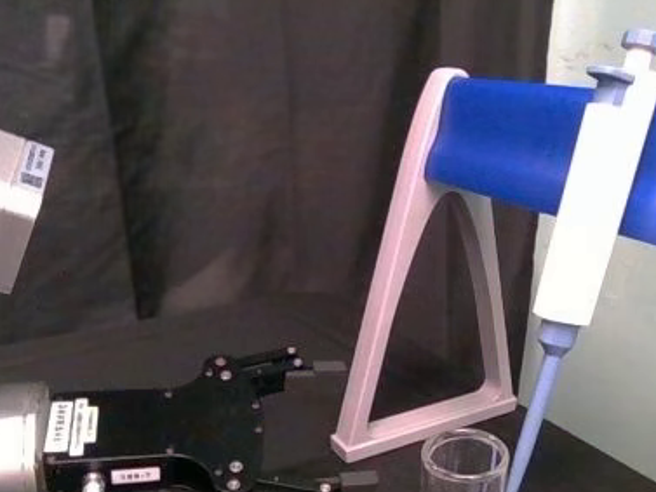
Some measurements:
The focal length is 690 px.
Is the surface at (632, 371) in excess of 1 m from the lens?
No
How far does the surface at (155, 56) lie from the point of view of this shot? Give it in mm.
702 mm
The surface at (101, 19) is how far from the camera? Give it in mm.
667 mm
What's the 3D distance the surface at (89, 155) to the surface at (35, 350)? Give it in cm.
20 cm
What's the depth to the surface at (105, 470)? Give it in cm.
31 cm
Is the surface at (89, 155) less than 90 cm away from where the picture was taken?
Yes
